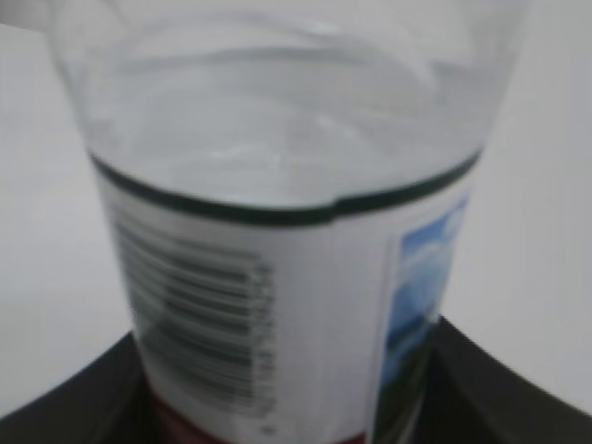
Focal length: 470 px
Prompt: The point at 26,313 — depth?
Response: 351 mm

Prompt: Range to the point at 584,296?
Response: 345 mm

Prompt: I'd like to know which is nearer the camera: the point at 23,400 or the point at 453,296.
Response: the point at 23,400

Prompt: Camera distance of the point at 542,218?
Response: 360 mm

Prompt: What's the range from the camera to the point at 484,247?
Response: 394 mm

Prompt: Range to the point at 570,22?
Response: 333 mm

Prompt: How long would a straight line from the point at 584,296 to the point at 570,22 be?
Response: 195 mm

